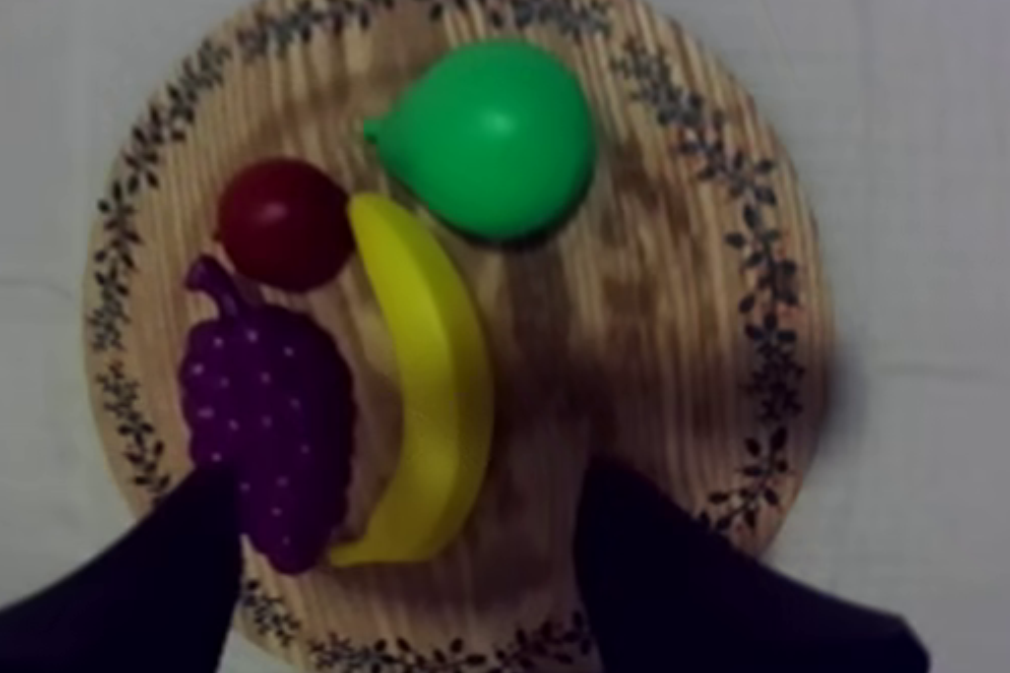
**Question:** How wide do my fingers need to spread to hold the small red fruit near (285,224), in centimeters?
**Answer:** 5.0

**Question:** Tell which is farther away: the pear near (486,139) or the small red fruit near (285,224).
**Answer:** small red fruit

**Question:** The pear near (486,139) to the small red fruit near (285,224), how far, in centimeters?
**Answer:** 8.6

